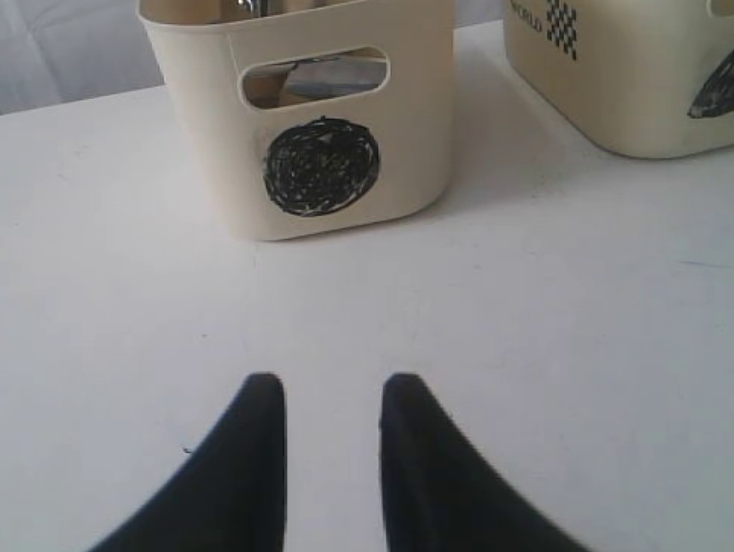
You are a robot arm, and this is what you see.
| distance from camera to the surface at (731, 376) | 36.4 centimeters. |
| relative depth the surface at (31, 326) wrt the surface at (117, 440) | 8.0 centimeters. |
| more remote of the surface at (637, 259) and the surface at (484, 498) | The surface at (637, 259). |
| the surface at (500, 268) z distance from camera | 44.6 centimeters. |
| the surface at (281, 327) distance to camera | 42.4 centimeters. |
